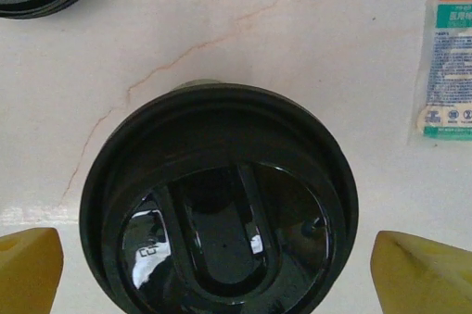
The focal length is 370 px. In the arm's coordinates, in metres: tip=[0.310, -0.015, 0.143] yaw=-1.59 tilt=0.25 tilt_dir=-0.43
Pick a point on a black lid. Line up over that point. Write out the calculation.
Black lid: at (215, 209)
Spot straight below the gripper: (216, 235)
Gap right in the image ≈ 0.000 m
Gap up in the image ≈ 0.008 m
Image right, in the arm's axes = (cos(yaw), sin(yaw)) = (cos(-1.59), sin(-1.59)) = (-0.019, -1.000)
Image up, in the arm's axes = (-sin(yaw), cos(yaw)) = (1.000, -0.019)
Move = gap right × image right + gap up × image up = 0.000 × (-0.019, -1.000) + 0.008 × (1.000, -0.019) = (0.008, 0.000) m
Target = tip + move = (0.310, -0.015) + (0.008, 0.000) = (0.318, -0.015) m
Length of the move = √(0.008² + 0.000²) = 0.008 m
Already lined up (within 0.02 m)? 0.008 < 0.02, so yes
